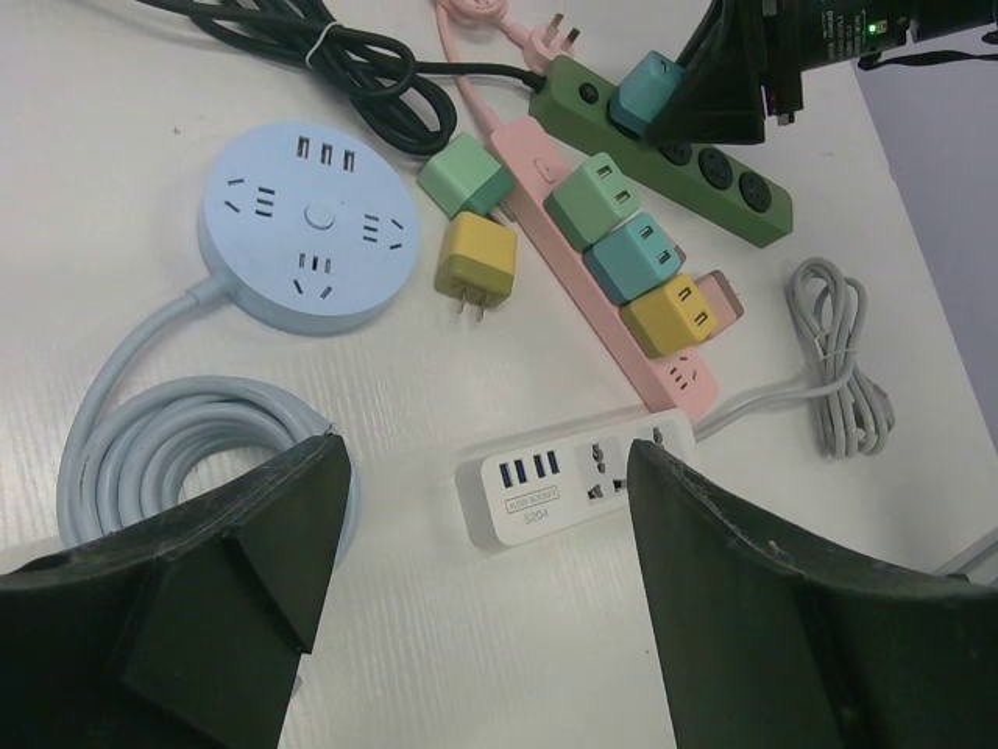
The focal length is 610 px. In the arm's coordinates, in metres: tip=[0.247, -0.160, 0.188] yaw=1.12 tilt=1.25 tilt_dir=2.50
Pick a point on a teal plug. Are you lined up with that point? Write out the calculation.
Teal plug: at (594, 198)
Spot straight below the gripper: (320, 507)
Error right in the picture ≈ 0.123 m
Error up in the picture ≈ 0.176 m
Picture right, in the arm's axes = (cos(yaw), sin(yaw)) = (cos(1.12), sin(1.12)) = (0.436, 0.900)
Picture up, in the arm's axes = (-sin(yaw), cos(yaw)) = (-0.900, 0.436)
Move = error right * picture right + error up * picture up = 0.123 * (0.436, 0.900) + 0.176 * (-0.900, 0.436) = (-0.105, 0.187) m
Target = tip + move = (0.247, -0.160) + (-0.105, 0.187) = (0.142, 0.027) m
Length of the move = sqrt((-0.105)^2 + 0.187^2) = 0.214 m
Lined up (within 0.02 m)? 0.214 >= 0.02, so no
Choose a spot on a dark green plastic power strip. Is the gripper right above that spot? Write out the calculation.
Dark green plastic power strip: at (750, 206)
Spot straight below the gripper: (320, 507)
Error right in the picture ≈ 0.311 m
Error up in the picture ≈ 0.254 m
Picture right, in the arm's axes = (cos(yaw), sin(yaw)) = (cos(1.12), sin(1.12)) = (0.436, 0.900)
Picture up, in the arm's axes = (-sin(yaw), cos(yaw)) = (-0.900, 0.436)
Move = error right * picture right + error up * picture up = 0.311 * (0.436, 0.900) + 0.254 * (-0.900, 0.436) = (-0.093, 0.391) m
Target = tip + move = (0.247, -0.160) + (-0.093, 0.391) = (0.154, 0.231) m
Length of the move = sqrt((-0.093)^2 + 0.391^2) = 0.402 m
Lined up (within 0.02 m)? 0.402 >= 0.02, so no
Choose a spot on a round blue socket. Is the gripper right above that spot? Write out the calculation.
Round blue socket: at (309, 219)
Spot straight below the gripper: (320, 507)
Error right in the picture ≈ -0.026 m
Error up in the picture ≈ 0.137 m
Picture right, in the arm's axes = (cos(yaw), sin(yaw)) = (cos(1.12), sin(1.12)) = (0.436, 0.900)
Picture up, in the arm's axes = (-sin(yaw), cos(yaw)) = (-0.900, 0.436)
Move = error right * picture right + error up * picture up = -0.026 * (0.436, 0.900) + 0.137 * (-0.900, 0.436) = (-0.135, 0.036) m
Target = tip + move = (0.247, -0.160) + (-0.135, 0.036) = (0.112, -0.124) m
Length of the move = sqrt((-0.135)^2 + 0.036^2) = 0.140 m
Lined up (within 0.02 m)? 0.140 >= 0.02, so no
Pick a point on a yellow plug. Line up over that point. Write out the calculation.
Yellow plug: at (476, 269)
Spot straight below the gripper: (320, 507)
Error right in the picture ≈ 0.068 m
Error up in the picture ≈ 0.135 m
Picture right, in the arm's axes = (cos(yaw), sin(yaw)) = (cos(1.12), sin(1.12)) = (0.436, 0.900)
Picture up, in the arm's axes = (-sin(yaw), cos(yaw)) = (-0.900, 0.436)
Move = error right * picture right + error up * picture up = 0.068 * (0.436, 0.900) + 0.135 * (-0.900, 0.436) = (-0.092, 0.120) m
Target = tip + move = (0.247, -0.160) + (-0.092, 0.120) = (0.155, -0.040) m
Length of the move = sqrt((-0.092)^2 + 0.120^2) = 0.151 m
Lined up before moving (within 0.02 m)? 0.151 >= 0.02, so no
